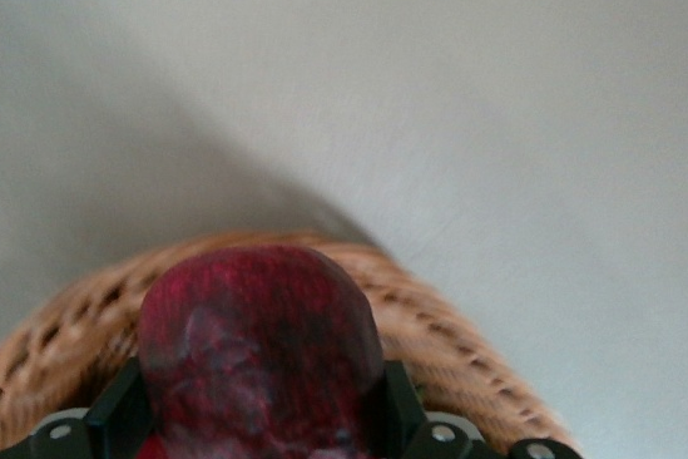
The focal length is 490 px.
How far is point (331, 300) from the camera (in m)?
0.13
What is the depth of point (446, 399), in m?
0.24
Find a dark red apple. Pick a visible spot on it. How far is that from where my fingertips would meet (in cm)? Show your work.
Where the fingertips would meet: pixel (265, 396), depth ~ 16.4 cm
Dark red apple: pixel (262, 363), depth ~ 12.1 cm
Ahead = object depth - fingertip depth = 12.1 - 16.4 = -4.3 cm
Right of the fingertips ~ 0.2 cm
Down from the fingertips ~ -2.5 cm
Distance = sqrt(ahead**2 + right**2 + down**2) = sqrt((-4.3)**2 + 0.2**2 + (-2.5)**2) = 5.0 cm
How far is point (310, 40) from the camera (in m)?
0.22
